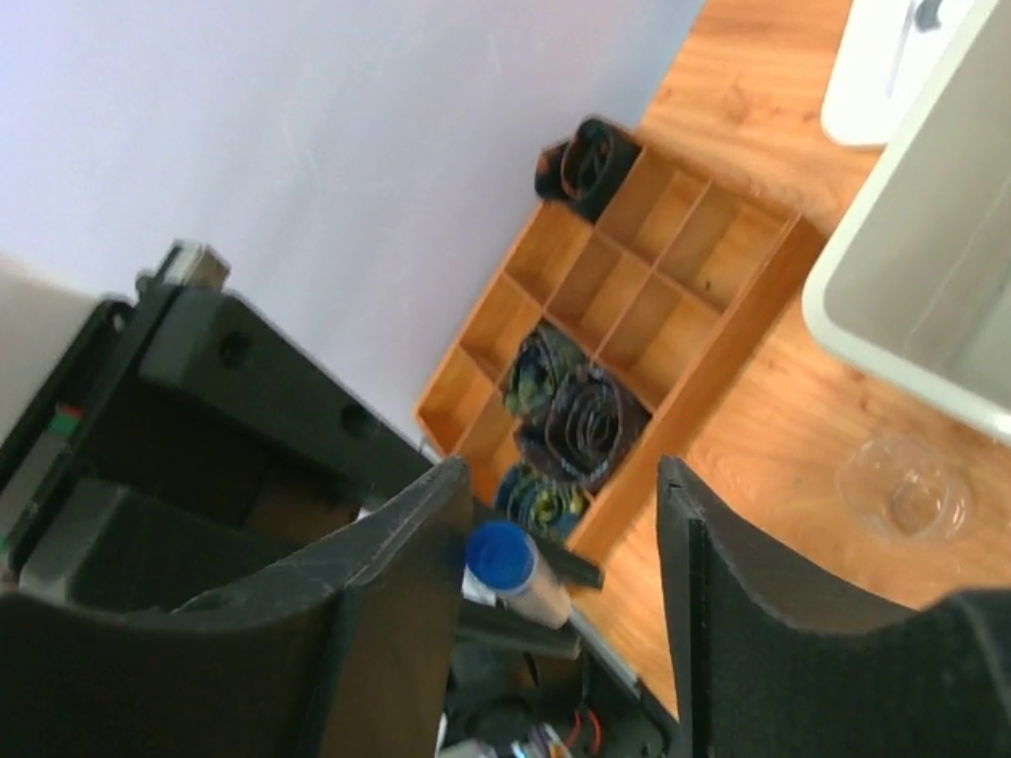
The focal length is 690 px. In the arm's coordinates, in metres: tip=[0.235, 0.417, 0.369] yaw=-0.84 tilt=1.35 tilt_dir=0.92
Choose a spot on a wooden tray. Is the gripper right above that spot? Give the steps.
Wooden tray: at (665, 282)
Spot straight below the gripper: (967, 605)
Gap right in the image ≈ -0.157 m
Gap up in the image ≈ 0.250 m
Image right, in the arm's axes = (cos(yaw), sin(yaw)) = (cos(-0.84), sin(-0.84)) = (0.667, -0.745)
Image up, in the arm's axes = (-sin(yaw), cos(yaw)) = (0.745, 0.667)
Move = gap right × image right + gap up × image up = -0.157 × (0.667, -0.745) + 0.250 × (0.745, 0.667) = (0.082, 0.284) m
New position = tip + move = (0.235, 0.417) + (0.082, 0.284) = (0.317, 0.701) m
Length of the move = √(0.082² + 0.284²) = 0.296 m
Lined up (within 0.02 m)? 0.296 ≥ 0.02, so no
